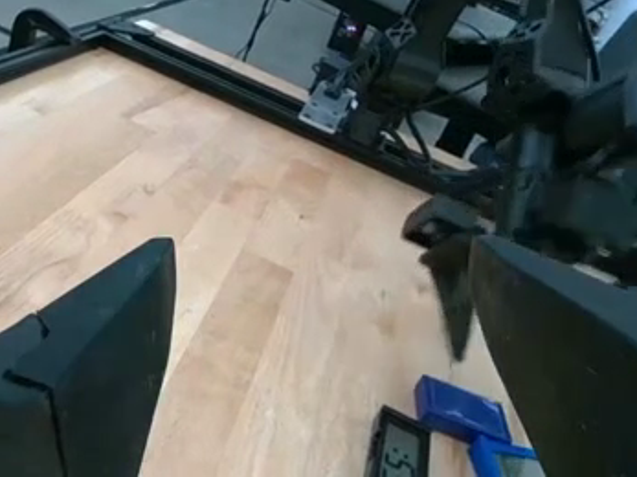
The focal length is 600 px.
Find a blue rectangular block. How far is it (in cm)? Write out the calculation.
Position in the image: (458, 413)
Edge pixels: (416, 397), (508, 432)
Size in the image = sqrt((508 - 416)^2 + (432 - 397)^2) = 98 px
Physical size: about 6.7 cm
Depth = focal length * physical size / size in the image = 600 * 6.7 / 98 = 41.0 cm
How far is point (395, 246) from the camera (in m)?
0.592
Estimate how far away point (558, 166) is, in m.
0.437
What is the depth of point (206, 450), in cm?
32.4
